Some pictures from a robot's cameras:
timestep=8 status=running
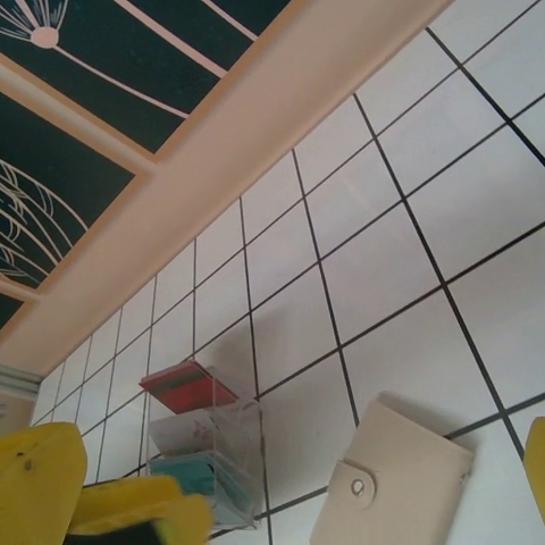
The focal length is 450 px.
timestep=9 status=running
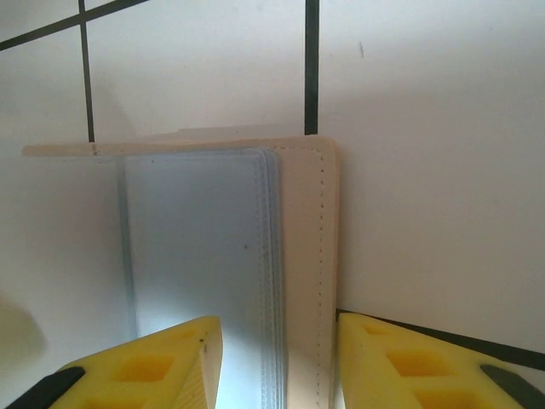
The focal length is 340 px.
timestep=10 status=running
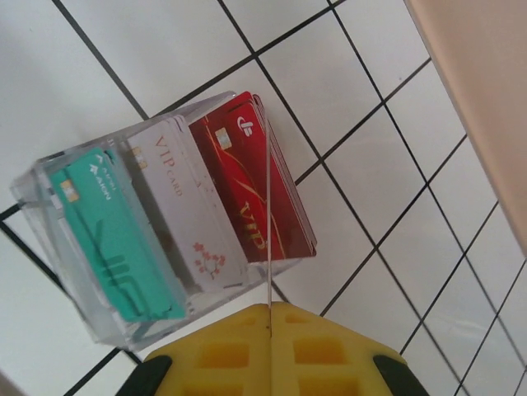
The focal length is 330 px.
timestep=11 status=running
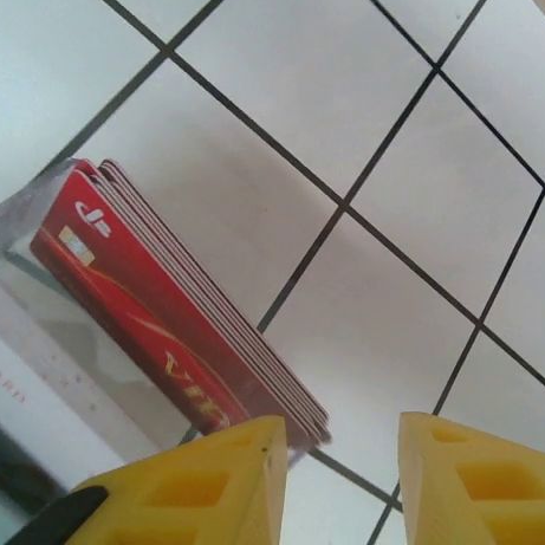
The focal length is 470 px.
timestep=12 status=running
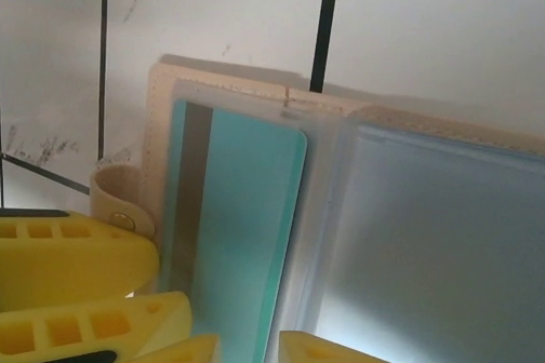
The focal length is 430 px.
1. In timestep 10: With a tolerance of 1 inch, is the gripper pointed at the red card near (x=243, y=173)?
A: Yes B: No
A
